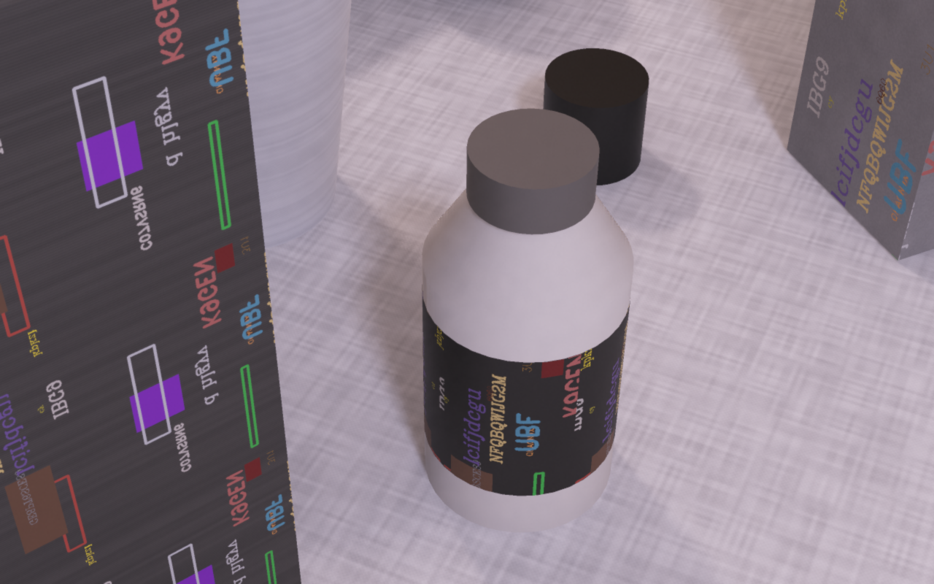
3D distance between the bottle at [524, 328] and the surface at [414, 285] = 0.124 m
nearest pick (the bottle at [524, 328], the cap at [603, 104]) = The bottle
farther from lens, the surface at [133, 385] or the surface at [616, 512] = The surface at [616, 512]
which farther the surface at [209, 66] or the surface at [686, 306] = The surface at [686, 306]
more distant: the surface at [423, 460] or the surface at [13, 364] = The surface at [423, 460]
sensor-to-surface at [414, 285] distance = 0.463 m
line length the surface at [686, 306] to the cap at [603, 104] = 0.072 m
